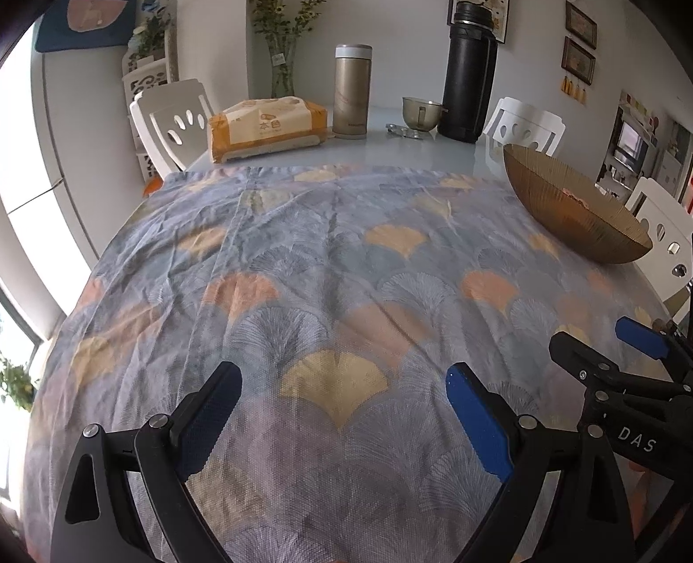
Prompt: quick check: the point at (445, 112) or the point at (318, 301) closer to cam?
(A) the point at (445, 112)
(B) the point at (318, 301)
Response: B

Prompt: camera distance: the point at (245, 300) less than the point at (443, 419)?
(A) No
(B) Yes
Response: A

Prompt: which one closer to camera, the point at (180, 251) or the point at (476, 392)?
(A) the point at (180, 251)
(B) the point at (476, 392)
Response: B

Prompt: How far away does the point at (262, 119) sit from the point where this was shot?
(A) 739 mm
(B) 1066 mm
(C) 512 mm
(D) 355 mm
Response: D

